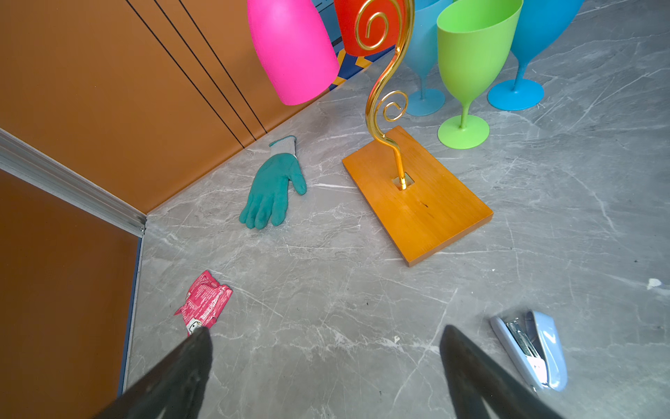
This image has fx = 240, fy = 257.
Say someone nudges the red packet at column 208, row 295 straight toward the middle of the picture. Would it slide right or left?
Right.
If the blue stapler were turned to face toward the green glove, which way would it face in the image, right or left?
Left.
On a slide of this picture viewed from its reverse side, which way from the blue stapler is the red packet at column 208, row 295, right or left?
Right.
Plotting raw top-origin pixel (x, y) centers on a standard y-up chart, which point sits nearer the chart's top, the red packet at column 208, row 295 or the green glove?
The red packet.
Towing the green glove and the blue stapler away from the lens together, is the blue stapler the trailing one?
Yes.
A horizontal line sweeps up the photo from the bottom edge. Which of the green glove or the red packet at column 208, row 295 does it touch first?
The red packet.
